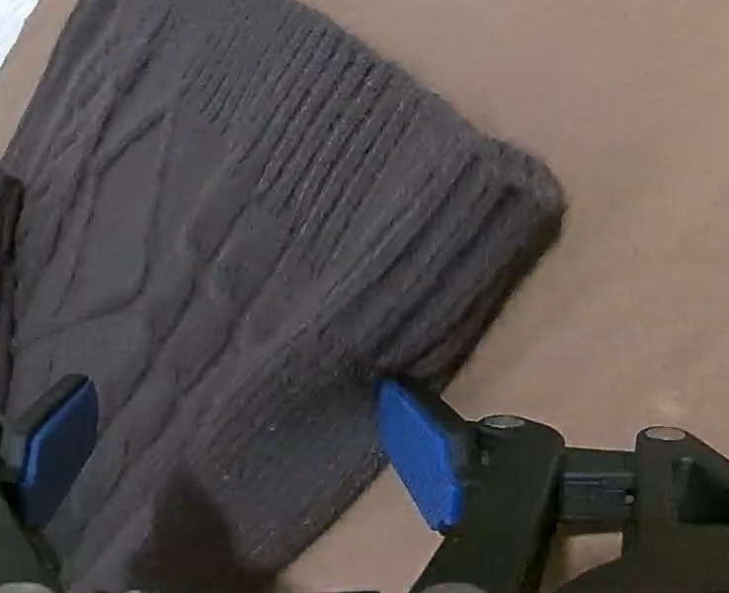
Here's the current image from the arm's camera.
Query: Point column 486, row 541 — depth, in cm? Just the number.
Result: 7.2
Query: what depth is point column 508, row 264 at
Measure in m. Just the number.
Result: 0.158
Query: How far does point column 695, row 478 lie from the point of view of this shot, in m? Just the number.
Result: 0.085
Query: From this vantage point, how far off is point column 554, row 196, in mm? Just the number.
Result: 157
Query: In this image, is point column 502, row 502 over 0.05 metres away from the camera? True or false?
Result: true
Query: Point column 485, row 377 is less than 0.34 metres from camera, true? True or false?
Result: true
